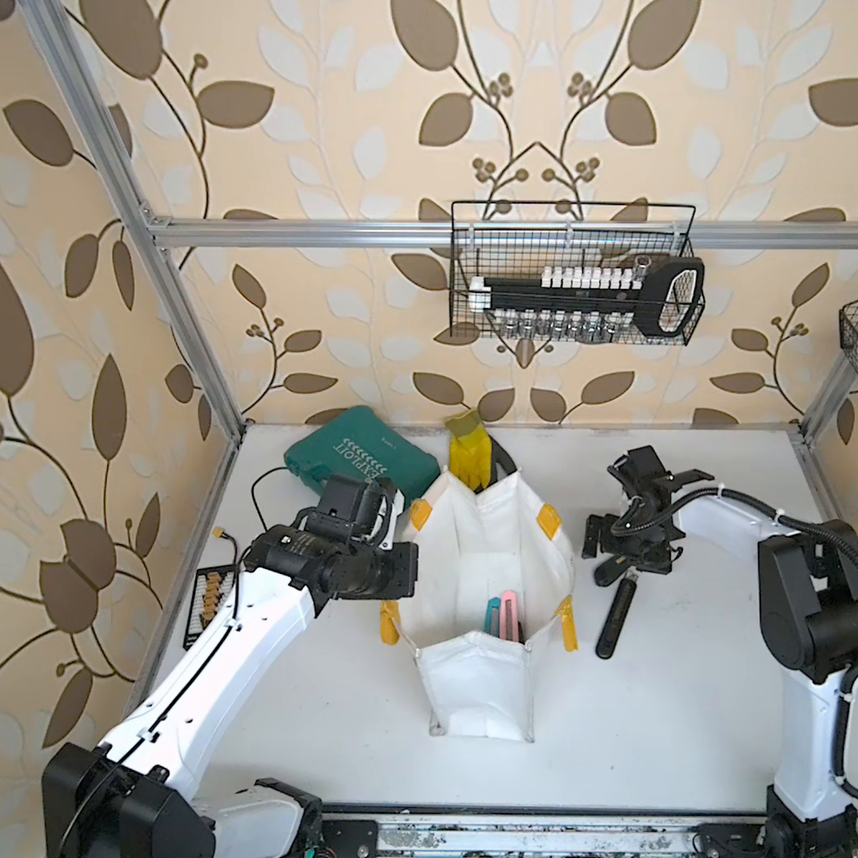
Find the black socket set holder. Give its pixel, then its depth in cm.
(596, 301), 86.0 cm
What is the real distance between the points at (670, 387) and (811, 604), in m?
0.704
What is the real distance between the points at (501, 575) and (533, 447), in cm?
30.9
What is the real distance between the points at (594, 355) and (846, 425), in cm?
50.9
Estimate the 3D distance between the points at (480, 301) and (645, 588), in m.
0.524
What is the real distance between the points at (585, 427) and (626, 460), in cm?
37.4
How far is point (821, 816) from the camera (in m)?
0.639
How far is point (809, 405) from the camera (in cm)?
121.5
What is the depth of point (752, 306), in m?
1.052
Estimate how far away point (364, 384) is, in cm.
118.2
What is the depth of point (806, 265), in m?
0.993
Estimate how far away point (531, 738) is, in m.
0.841
